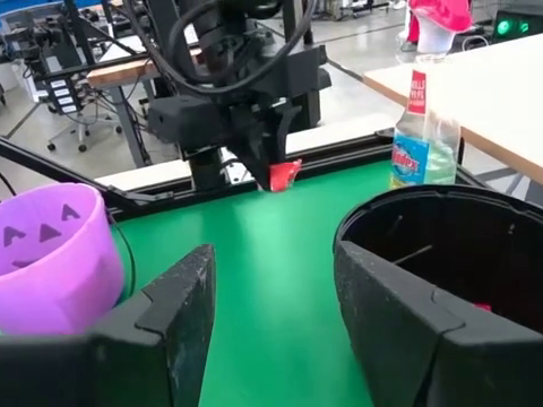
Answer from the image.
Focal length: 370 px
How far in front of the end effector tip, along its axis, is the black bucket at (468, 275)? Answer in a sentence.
Measured along the approach axis, the fingertips are short of the black bucket at (468, 275) by 21.0 cm.
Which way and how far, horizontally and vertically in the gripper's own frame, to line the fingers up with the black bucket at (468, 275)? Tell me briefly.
You'd move 21.3 cm to the right and 13.6 cm down.
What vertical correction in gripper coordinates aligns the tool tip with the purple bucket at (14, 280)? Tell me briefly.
It's 13.1 cm down in the gripper's frame.
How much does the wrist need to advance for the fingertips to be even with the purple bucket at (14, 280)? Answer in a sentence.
Projected onto the approach axis, the distance from the fingertips to the purple bucket at (14, 280) comes to 19.3 cm.
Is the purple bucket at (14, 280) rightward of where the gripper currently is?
no
